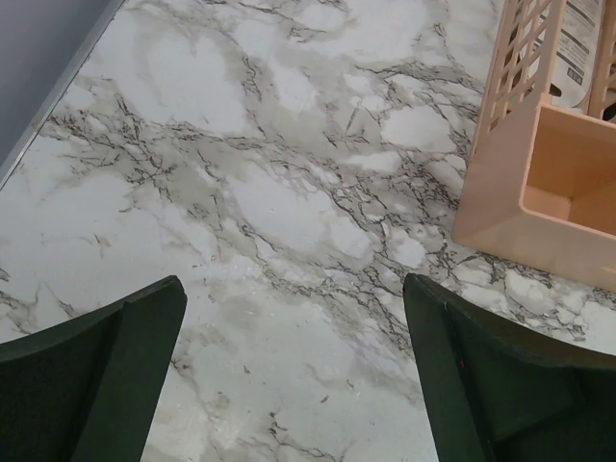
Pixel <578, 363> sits 6 cm from the camera.
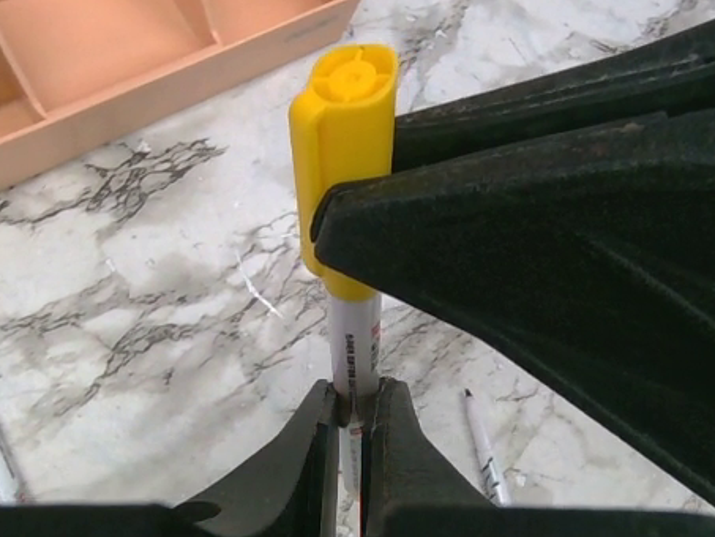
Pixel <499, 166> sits 8 cm from the camera.
